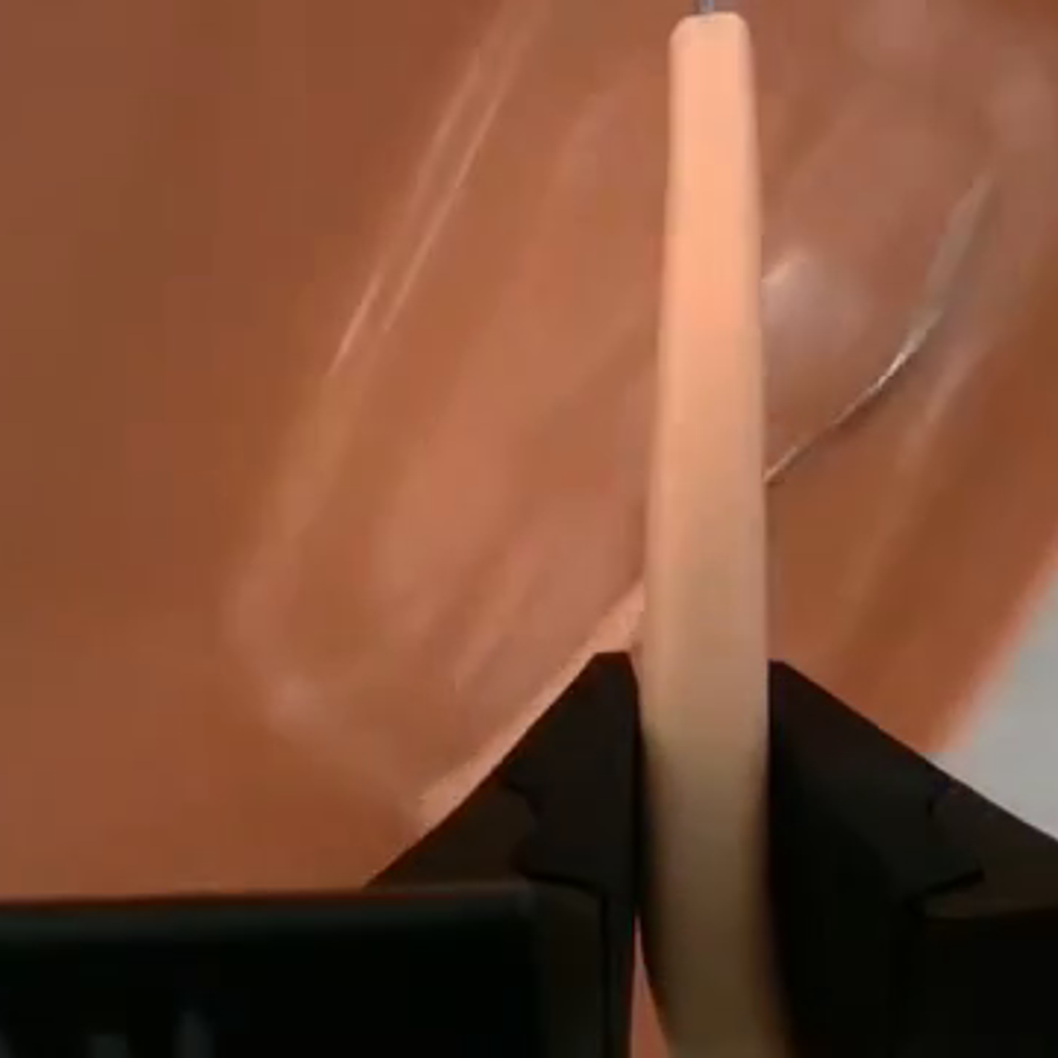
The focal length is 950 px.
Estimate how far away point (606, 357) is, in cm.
25.4
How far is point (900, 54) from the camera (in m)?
0.228
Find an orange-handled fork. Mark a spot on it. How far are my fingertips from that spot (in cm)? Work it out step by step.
Where the fingertips would meet: at (692, 704), depth ~ 11.0 cm
Orange-handled fork: at (706, 351), depth ~ 11.2 cm
Ahead = object depth - fingertip depth = 11.2 - 11.0 = 0.2 cm
Right of the fingertips ~ 0.2 cm
Down from the fingertips ~ -4.1 cm
Straight-line distance = sqrt(ahead**2 + right**2 + down**2) = sqrt(0.2**2 + 0.2**2 + (-4.1)**2) = 4.1 cm
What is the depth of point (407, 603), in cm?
26.6
